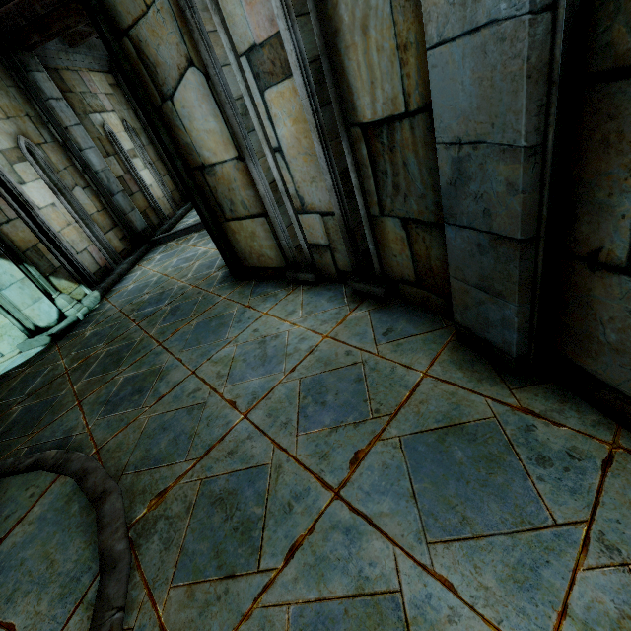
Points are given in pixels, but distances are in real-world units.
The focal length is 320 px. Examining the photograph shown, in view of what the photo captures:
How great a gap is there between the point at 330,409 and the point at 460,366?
904 mm

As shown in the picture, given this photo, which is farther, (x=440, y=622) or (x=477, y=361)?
(x=477, y=361)

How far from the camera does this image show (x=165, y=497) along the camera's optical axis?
79.4 inches

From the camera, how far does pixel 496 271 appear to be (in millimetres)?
1590

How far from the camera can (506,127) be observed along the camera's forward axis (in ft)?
3.90

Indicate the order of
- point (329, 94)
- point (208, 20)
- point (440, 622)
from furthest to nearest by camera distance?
point (208, 20)
point (329, 94)
point (440, 622)

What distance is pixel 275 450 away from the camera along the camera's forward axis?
2.03 m

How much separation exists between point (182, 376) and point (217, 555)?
1698 millimetres

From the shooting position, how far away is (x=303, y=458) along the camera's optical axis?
1913mm

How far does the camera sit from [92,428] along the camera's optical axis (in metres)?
2.83

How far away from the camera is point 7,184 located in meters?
4.92

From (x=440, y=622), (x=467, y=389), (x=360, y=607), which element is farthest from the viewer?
(x=467, y=389)

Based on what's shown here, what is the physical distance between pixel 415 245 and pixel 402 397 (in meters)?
1.08

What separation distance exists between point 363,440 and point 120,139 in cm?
958

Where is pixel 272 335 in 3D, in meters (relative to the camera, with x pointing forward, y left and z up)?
(3.05, 0.41, -0.20)

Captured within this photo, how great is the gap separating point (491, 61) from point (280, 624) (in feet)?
7.73

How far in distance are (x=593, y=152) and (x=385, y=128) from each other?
1145 mm

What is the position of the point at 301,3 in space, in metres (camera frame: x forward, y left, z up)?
(1.96, 0.09, 1.94)

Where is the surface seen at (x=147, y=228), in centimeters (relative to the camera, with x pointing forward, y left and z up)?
(772, 411, 214)

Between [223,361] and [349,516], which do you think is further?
[223,361]

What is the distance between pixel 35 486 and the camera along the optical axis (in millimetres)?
2480

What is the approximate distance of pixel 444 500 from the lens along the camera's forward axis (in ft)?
4.93

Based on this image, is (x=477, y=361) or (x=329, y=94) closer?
(x=477, y=361)
